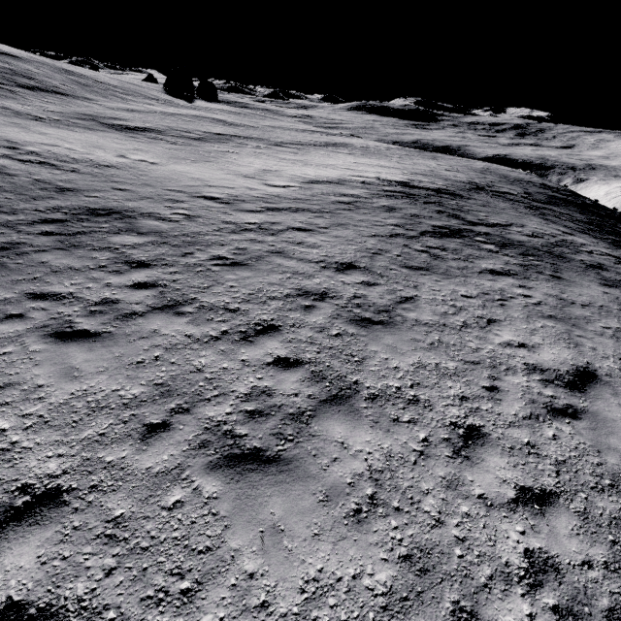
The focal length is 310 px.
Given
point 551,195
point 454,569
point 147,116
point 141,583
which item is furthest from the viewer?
point 147,116

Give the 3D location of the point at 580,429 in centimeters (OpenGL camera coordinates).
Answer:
(468, -206, -538)

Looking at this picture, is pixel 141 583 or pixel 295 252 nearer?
pixel 141 583

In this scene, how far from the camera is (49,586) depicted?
291cm

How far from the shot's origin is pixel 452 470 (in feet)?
14.4

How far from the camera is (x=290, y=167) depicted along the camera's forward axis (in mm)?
22188

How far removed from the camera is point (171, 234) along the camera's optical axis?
9.90m

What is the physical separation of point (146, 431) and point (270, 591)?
2.50m

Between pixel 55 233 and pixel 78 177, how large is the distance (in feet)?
20.9

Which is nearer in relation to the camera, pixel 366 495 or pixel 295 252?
pixel 366 495

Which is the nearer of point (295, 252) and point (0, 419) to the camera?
point (0, 419)

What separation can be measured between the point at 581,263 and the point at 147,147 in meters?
25.9

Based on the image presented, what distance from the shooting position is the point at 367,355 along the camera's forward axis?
6250 mm

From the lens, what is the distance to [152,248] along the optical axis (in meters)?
8.92

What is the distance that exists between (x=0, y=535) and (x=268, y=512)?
2723 mm

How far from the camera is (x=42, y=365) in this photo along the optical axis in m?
5.04

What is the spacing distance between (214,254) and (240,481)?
672cm

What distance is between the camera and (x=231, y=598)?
3.01 metres

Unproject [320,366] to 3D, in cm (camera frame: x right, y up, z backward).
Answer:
(19, -104, -580)

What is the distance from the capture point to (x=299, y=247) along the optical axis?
10305 millimetres

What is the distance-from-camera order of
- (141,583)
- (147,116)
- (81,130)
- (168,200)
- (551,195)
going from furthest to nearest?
(147,116)
(551,195)
(81,130)
(168,200)
(141,583)

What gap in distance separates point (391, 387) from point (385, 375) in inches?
11.3

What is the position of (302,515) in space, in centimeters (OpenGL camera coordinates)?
(-10, -243, -368)
